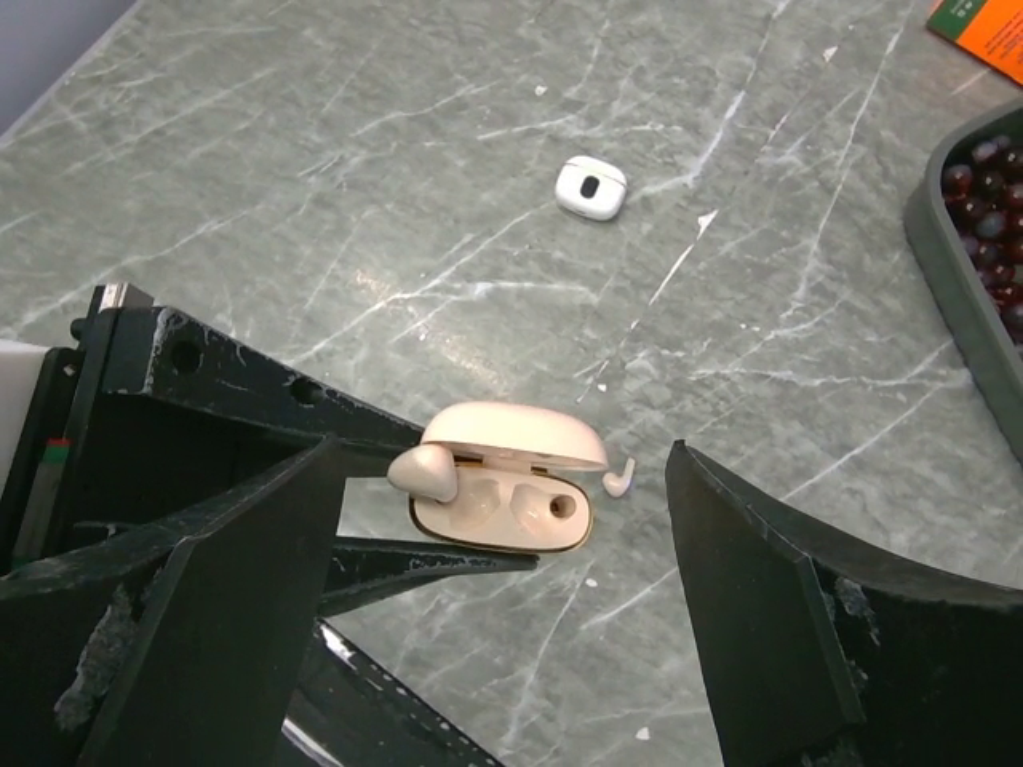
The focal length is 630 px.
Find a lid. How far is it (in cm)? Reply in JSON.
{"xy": [545, 438], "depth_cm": 17.0}
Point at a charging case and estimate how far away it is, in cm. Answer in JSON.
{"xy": [509, 504], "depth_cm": 18.2}
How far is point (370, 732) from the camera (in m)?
0.43
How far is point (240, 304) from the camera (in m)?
0.49
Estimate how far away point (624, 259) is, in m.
0.50
